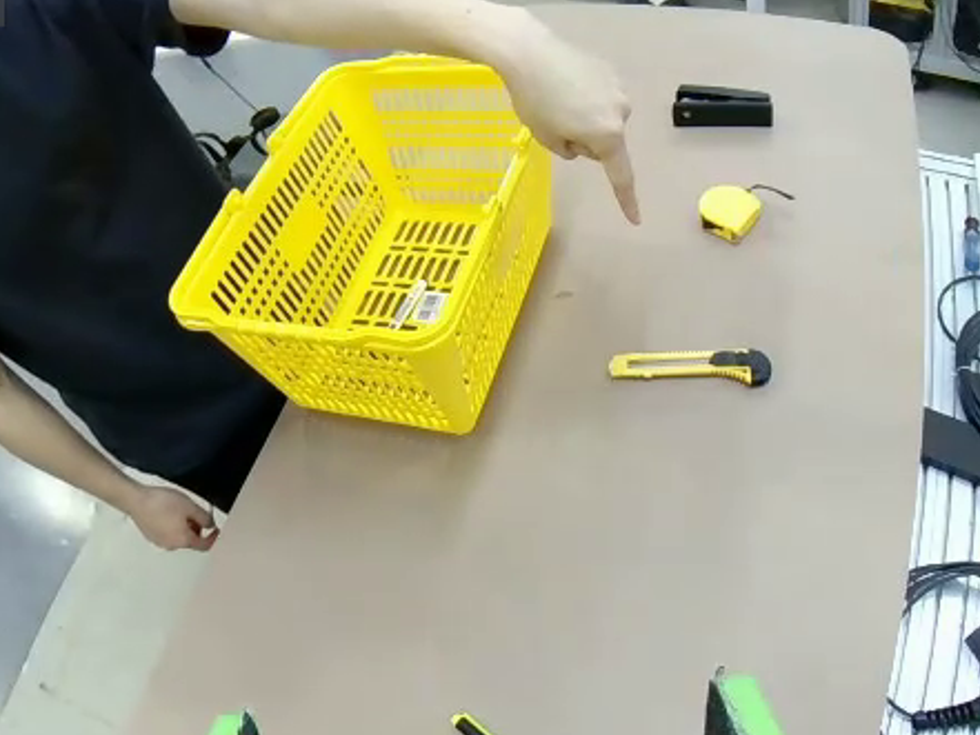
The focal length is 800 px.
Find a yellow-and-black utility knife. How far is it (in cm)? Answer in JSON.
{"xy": [750, 367], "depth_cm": 67.7}
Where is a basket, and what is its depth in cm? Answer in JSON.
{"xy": [363, 274], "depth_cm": 85.2}
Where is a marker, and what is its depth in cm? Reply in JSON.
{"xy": [467, 725], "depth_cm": 59.1}
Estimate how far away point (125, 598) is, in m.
1.807
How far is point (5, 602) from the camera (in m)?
1.919
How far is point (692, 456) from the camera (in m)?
0.660
